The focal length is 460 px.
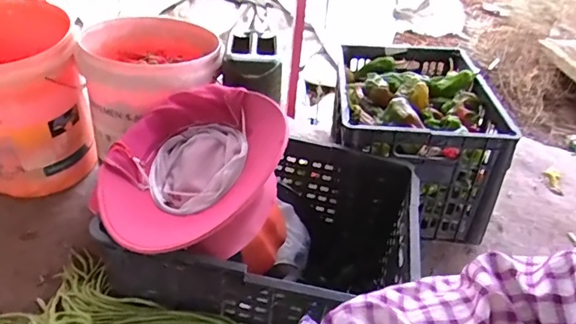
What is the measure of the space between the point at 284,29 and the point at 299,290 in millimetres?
2260

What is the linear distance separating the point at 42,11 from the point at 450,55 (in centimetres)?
109.4

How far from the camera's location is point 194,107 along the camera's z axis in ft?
2.793

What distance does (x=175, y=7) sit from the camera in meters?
2.513

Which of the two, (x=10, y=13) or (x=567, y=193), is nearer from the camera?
(x=10, y=13)

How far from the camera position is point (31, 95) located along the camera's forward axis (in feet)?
2.992

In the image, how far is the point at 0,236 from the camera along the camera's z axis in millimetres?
1000

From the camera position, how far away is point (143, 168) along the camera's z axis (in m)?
0.781

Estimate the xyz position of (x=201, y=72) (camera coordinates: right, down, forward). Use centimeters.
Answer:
(-17.5, -18.1, 92.2)

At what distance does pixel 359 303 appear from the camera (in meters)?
0.296

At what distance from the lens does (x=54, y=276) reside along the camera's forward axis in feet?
3.022

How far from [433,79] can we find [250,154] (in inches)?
30.33

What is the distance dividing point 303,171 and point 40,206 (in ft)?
2.022

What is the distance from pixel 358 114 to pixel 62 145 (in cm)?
67.7

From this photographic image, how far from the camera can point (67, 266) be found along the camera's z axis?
94.6 centimetres

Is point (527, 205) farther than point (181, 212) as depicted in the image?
Yes

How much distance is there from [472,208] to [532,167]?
548 millimetres

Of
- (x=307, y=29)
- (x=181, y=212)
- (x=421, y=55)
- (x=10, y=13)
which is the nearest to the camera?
(x=181, y=212)

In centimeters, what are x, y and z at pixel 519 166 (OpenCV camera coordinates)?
(72.1, 1.5, 142.7)

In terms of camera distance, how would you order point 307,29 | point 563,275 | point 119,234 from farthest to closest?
point 307,29
point 119,234
point 563,275

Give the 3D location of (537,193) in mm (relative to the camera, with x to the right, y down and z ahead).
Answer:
(724, 90, 1324)

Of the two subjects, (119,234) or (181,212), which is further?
(181,212)

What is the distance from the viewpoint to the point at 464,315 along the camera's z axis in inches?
11.88
